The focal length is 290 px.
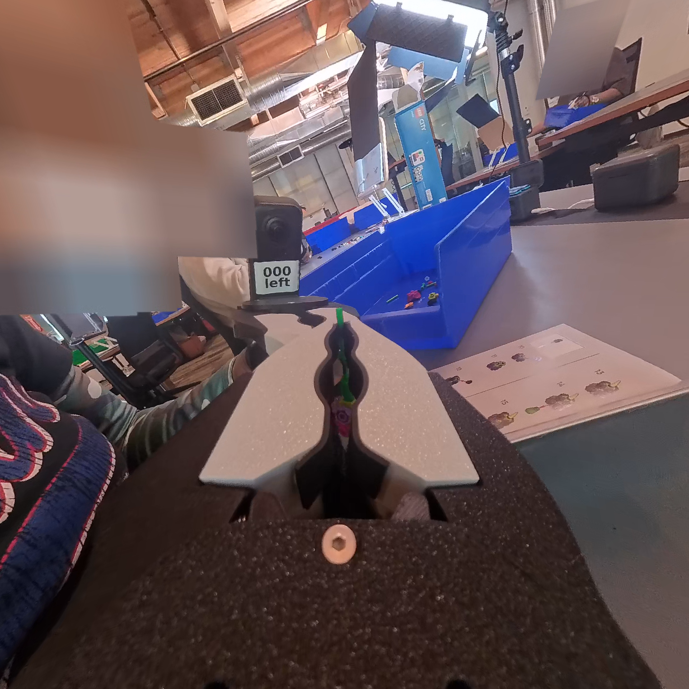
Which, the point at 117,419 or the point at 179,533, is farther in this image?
the point at 117,419

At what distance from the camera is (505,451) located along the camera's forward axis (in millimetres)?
71

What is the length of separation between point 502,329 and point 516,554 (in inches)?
10.13

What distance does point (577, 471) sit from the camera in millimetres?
143

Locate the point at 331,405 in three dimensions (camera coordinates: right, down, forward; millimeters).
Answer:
(-6, 28, 131)

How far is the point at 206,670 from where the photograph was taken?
0.038 m

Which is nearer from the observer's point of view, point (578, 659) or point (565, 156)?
point (578, 659)

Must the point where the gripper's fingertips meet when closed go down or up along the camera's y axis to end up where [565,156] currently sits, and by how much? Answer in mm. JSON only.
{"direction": "up", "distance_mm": 1191}

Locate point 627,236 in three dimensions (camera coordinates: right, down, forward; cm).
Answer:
(32.0, -12.2, 32.6)

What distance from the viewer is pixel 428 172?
2.440ft

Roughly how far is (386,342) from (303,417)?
47mm

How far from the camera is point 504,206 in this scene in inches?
15.24

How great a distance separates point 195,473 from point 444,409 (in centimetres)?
6.6

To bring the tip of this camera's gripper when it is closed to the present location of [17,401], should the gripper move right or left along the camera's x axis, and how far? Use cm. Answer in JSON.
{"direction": "left", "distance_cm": 24.7}

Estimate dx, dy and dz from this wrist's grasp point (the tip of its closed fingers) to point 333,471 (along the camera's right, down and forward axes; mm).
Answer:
(-5, 92, 46)

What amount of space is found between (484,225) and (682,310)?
0.585 feet

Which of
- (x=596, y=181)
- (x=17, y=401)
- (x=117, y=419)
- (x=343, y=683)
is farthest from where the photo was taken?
(x=596, y=181)

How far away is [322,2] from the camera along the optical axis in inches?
139.03

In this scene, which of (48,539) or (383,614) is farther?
(48,539)

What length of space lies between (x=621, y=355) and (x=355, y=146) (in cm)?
137.7

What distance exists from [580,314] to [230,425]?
290 mm

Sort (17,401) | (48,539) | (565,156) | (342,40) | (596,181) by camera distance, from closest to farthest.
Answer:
(48,539)
(17,401)
(596,181)
(565,156)
(342,40)

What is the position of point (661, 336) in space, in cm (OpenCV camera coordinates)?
(20.9, -0.5, 19.1)

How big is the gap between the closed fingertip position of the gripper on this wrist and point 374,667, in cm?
11.8

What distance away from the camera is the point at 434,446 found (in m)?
0.072

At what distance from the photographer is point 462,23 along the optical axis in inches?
25.11

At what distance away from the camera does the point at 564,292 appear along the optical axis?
28.4cm
